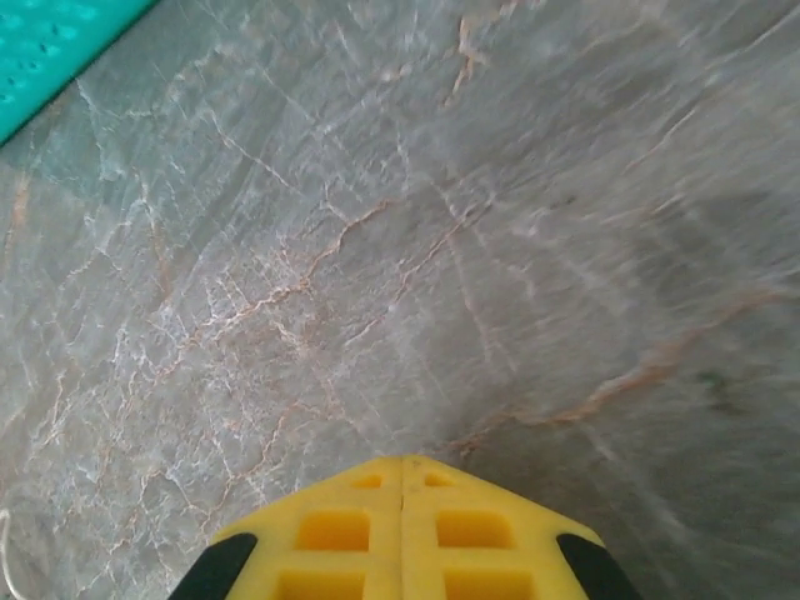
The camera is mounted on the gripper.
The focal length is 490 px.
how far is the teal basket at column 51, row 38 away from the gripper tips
14.9 cm.
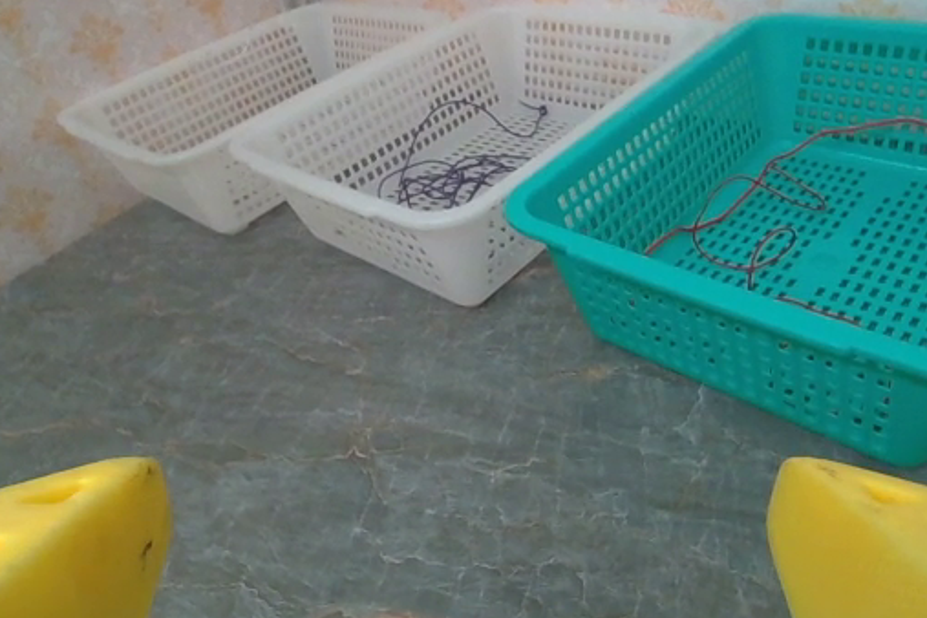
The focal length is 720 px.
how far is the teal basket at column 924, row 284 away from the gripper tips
44.4 cm.
